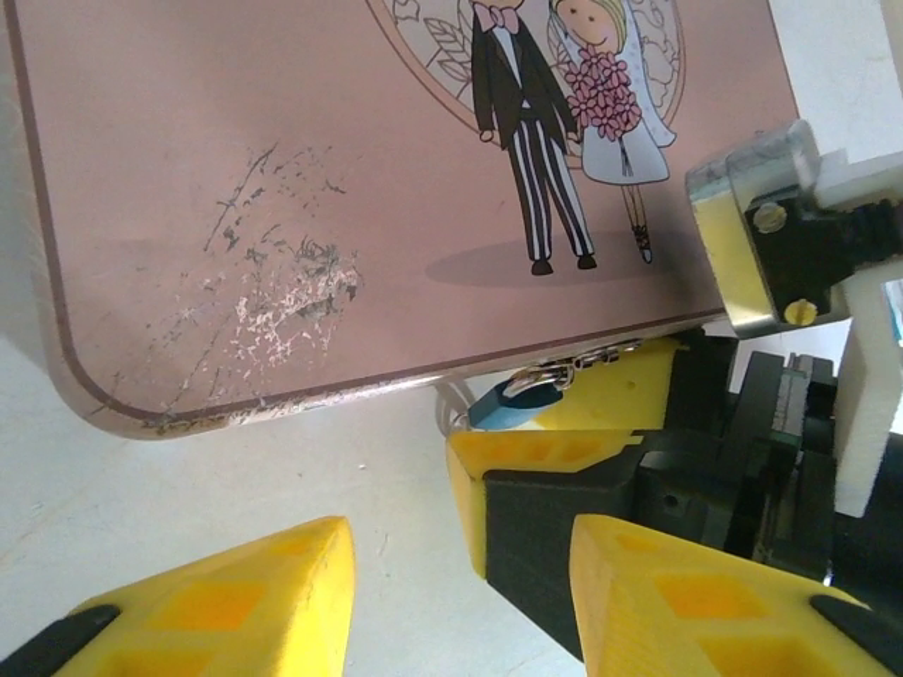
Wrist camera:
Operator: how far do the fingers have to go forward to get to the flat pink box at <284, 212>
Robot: around 3.0 cm
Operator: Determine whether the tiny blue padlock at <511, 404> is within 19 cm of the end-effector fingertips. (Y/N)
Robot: Y
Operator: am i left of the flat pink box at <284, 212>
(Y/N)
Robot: N
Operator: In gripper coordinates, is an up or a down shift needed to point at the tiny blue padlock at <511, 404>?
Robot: down
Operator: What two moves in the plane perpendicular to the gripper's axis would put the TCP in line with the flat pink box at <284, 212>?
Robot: left 3.2 cm, then up 4.9 cm
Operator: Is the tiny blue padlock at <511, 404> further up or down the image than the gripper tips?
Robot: up
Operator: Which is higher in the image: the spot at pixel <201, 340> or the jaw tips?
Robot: the spot at pixel <201, 340>
